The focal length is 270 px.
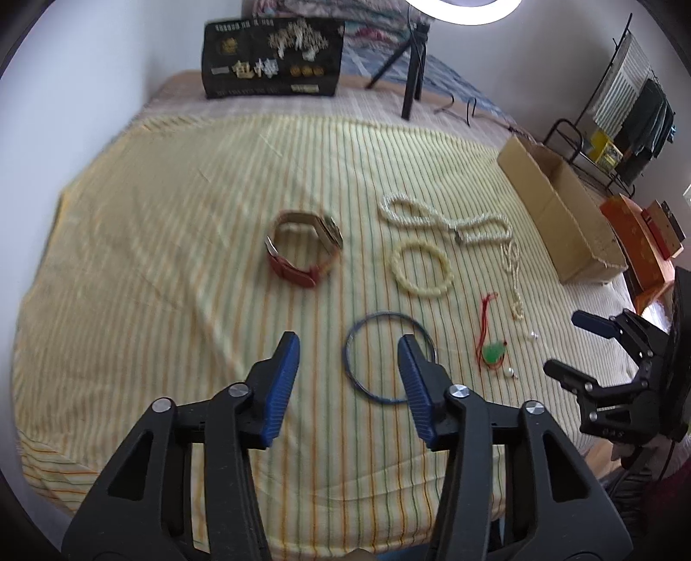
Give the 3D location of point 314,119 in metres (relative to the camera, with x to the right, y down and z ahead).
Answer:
(-0.045, -0.215, 0.328)

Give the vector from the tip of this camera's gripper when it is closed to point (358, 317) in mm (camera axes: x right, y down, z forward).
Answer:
(9, -2, 63)

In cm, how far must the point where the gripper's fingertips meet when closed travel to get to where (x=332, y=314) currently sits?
6.0

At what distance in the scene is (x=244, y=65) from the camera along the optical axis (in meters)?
0.307

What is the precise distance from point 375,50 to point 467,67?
0.903m

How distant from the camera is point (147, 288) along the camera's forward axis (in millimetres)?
165

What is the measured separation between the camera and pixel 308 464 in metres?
0.132

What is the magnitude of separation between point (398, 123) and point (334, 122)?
118 millimetres

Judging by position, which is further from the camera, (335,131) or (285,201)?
(335,131)

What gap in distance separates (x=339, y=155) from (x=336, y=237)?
0.466 feet

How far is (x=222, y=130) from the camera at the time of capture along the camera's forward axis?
278 mm

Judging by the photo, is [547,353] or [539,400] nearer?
[539,400]

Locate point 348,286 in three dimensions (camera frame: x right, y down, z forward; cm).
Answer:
(0.2, 1.1, 20.4)

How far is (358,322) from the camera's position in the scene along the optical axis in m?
0.190

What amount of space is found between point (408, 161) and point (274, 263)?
224 millimetres

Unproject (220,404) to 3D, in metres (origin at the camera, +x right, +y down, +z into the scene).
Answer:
(-0.037, 0.039, 0.066)

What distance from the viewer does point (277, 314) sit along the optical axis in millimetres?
181

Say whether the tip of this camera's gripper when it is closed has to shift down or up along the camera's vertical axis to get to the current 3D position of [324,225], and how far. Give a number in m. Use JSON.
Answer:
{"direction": "up", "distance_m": 0.071}

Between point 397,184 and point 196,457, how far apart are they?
0.311 m

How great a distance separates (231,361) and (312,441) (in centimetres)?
7.4

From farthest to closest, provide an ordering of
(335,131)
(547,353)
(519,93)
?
(519,93)
(335,131)
(547,353)

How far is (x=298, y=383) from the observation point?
15.9cm

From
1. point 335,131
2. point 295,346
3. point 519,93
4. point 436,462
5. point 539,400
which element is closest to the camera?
point 295,346

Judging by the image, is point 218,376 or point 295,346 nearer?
point 295,346

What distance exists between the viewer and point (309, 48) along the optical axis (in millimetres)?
316

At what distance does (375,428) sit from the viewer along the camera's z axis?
153mm

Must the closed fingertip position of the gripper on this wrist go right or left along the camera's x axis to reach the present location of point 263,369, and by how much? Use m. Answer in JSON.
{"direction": "left", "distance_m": 0.029}
